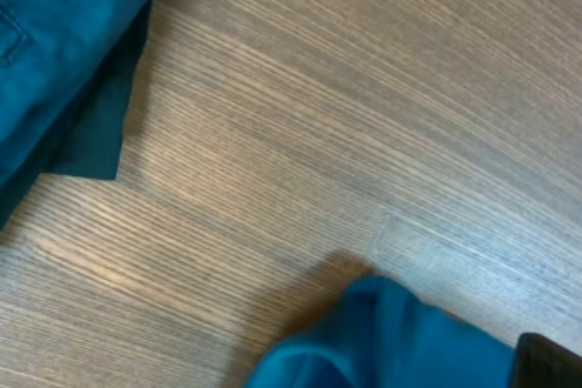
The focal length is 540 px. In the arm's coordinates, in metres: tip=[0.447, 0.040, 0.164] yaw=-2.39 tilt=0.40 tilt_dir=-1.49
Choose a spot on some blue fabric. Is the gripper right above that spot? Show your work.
Blue fabric: pixel (391, 373)
Where the gripper would land: (160, 185)
Error right in the picture: about 0.116 m
Error up in the picture: about -0.100 m
Picture right, in the arm's axes = (cos(yaw), sin(yaw)) = (cos(-2.39), sin(-2.39)) = (-0.731, -0.683)
Picture up, in the arm's axes = (-sin(yaw), cos(yaw)) = (0.683, -0.731)
Move = error right * picture right + error up * picture up = 0.116 * (-0.731, -0.683) + (-0.100) * (0.683, -0.731) = (-0.153, -0.006) m
Target = tip + move = (0.447, 0.040) + (-0.153, -0.006) = (0.294, 0.034) m
Distance to move = sqrt((-0.153)^2 + (-0.006)^2) = 0.153 m
Lined up (within 0.02 m)? 0.153 >= 0.02, so no
